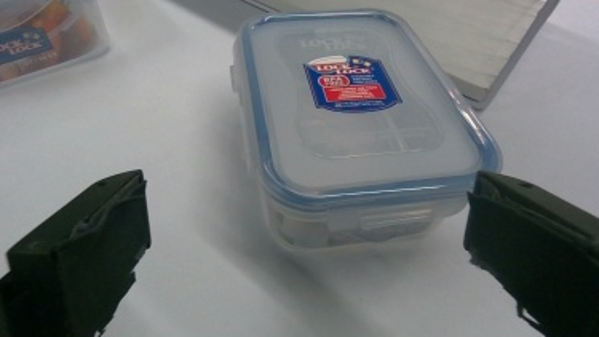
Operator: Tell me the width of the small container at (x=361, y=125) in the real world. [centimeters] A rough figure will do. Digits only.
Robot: 10
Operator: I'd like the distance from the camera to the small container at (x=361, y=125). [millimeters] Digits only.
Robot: 138
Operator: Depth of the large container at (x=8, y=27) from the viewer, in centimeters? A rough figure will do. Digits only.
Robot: 20
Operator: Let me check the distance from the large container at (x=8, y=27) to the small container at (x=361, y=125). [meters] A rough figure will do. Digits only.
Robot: 0.20
